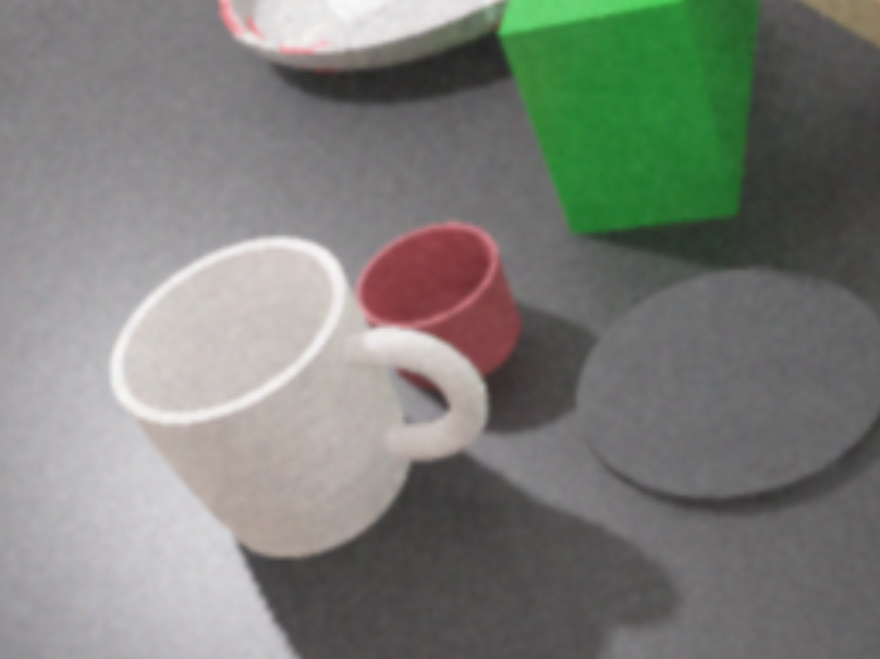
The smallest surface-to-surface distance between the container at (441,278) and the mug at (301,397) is 0.3 inches.
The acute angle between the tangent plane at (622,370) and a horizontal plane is 0 degrees.
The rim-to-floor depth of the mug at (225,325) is 2.5 inches.
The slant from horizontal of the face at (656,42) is 90 degrees.
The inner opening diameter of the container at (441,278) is 1.7 inches.
